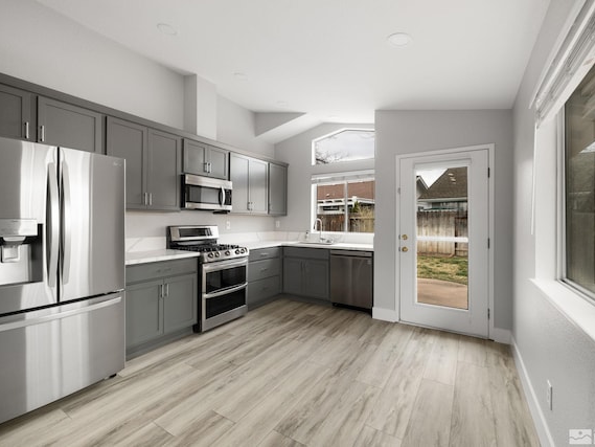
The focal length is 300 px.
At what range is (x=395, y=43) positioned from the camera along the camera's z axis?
2340 millimetres

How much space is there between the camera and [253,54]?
2.95 m

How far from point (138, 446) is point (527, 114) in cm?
342

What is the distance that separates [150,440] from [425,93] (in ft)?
12.0

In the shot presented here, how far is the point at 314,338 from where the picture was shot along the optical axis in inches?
128

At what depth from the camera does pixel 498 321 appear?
3.18 metres

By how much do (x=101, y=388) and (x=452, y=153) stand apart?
396 centimetres

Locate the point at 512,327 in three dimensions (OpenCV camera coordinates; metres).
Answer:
(2.14, 1.03, 3.01)

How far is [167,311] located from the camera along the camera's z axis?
301cm

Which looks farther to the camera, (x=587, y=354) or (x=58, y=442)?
(x=58, y=442)

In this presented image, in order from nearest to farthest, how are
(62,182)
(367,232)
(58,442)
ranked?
(58,442) → (62,182) → (367,232)

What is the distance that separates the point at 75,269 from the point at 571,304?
9.78ft

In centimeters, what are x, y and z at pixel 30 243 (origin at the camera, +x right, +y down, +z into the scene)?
(-172, 13, 197)

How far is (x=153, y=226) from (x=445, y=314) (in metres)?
3.51

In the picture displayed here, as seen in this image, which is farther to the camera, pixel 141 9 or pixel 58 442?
pixel 141 9

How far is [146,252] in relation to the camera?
328 cm

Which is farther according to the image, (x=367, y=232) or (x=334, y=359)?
(x=367, y=232)

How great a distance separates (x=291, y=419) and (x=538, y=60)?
2874 mm

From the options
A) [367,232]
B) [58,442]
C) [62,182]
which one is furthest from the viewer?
[367,232]

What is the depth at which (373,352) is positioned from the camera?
2.93 metres

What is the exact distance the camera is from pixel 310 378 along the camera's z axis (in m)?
2.46

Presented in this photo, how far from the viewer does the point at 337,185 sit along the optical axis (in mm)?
5112

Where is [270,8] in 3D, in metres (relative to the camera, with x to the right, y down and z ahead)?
(-0.19, -1.54, 2.19)
